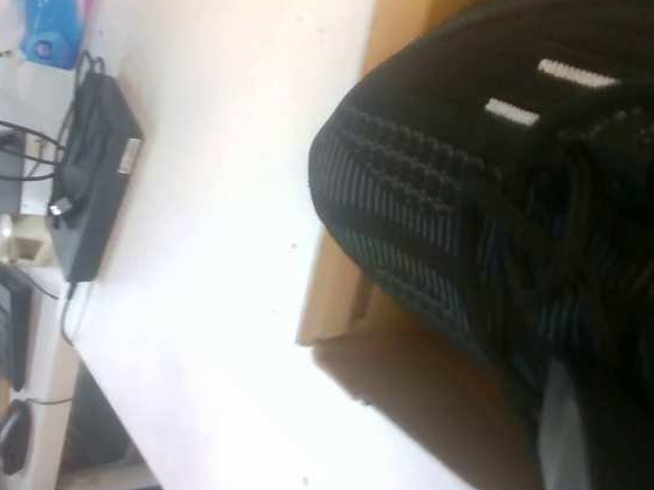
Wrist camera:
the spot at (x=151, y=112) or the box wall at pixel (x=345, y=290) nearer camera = The box wall at pixel (x=345, y=290).
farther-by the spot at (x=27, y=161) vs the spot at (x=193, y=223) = 42.0 cm.
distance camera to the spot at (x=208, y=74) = 60.5 cm.
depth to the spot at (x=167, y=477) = 62.9 cm.
